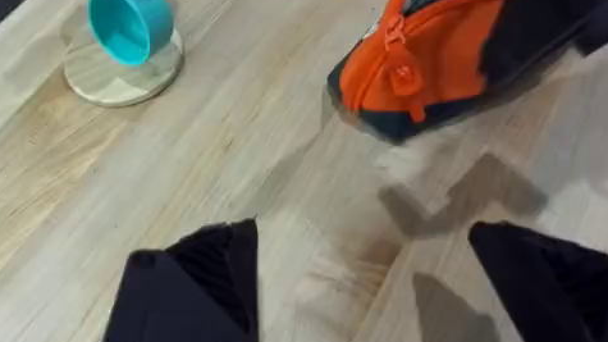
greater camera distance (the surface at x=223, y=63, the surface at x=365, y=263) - the surface at x=223, y=63
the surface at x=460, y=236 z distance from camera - 32 centimeters
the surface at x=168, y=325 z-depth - 13 centimeters
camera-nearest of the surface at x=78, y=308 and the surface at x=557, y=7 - the surface at x=557, y=7
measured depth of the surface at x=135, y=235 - 32 centimeters
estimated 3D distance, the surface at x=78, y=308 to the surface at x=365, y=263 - 19 centimeters
